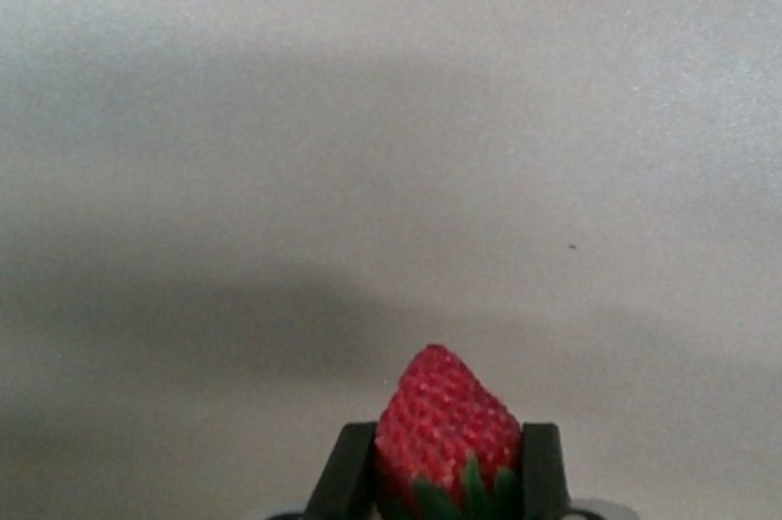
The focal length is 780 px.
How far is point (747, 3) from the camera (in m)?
0.224
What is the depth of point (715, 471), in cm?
24.3
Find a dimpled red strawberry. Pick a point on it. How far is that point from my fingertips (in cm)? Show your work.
Where the fingertips would meet: at (450, 463), depth ≈ 16.4 cm
Dimpled red strawberry: at (449, 443), depth ≈ 14.1 cm
Forward = object depth − fingertip depth = 14.1 − 16.4 = -2.3 cm
Right of the fingertips ≈ 0.1 cm
Down from the fingertips ≈ -1.2 cm
Total distance = √(forward² + right² + down²) = √((-2.3)² + 0.1² + (-1.2)²) = 2.6 cm
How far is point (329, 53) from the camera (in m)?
0.229
